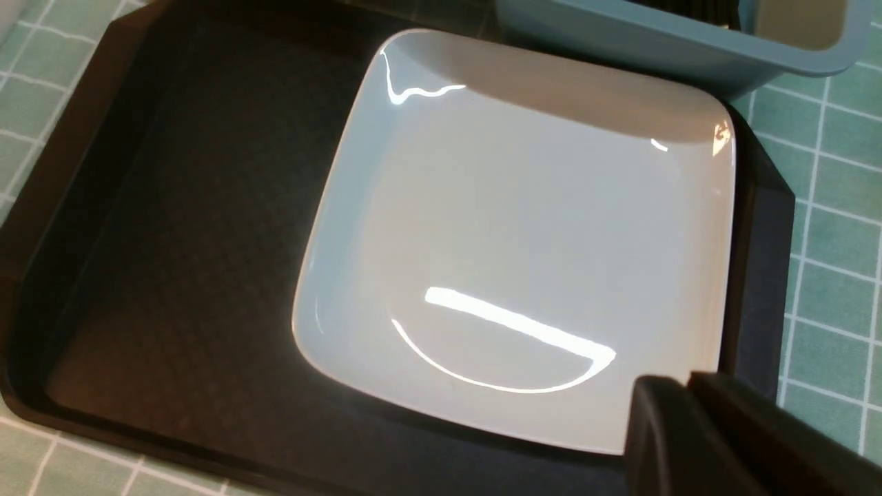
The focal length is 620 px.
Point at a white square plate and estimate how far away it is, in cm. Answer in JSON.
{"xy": [513, 283], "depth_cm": 37.7}
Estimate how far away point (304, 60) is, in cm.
41.9
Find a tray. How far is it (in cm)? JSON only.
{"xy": [154, 236], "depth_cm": 37.7}
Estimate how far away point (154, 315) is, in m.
0.36
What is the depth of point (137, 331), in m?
0.36
